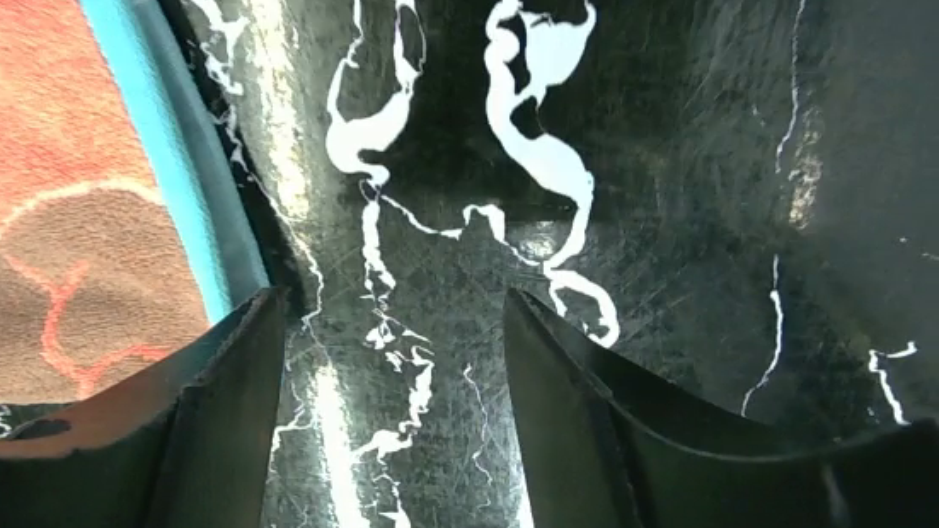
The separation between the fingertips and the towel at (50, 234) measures 3.9 in.
